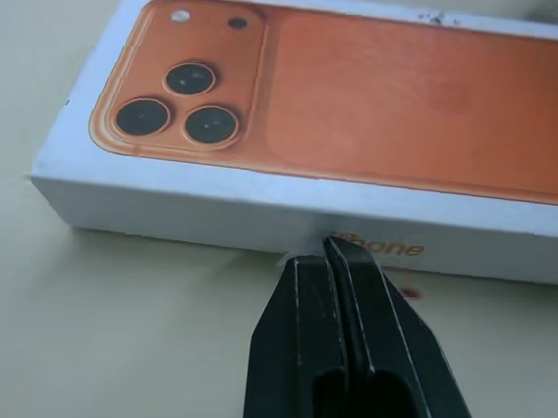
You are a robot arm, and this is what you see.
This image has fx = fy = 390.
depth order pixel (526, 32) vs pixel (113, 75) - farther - pixel (526, 32)
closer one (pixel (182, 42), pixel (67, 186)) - pixel (67, 186)
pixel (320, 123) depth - 10.9 centimetres
